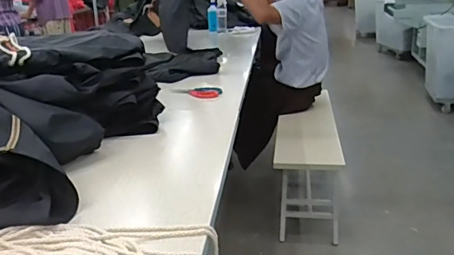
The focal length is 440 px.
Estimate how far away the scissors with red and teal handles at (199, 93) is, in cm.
149.0
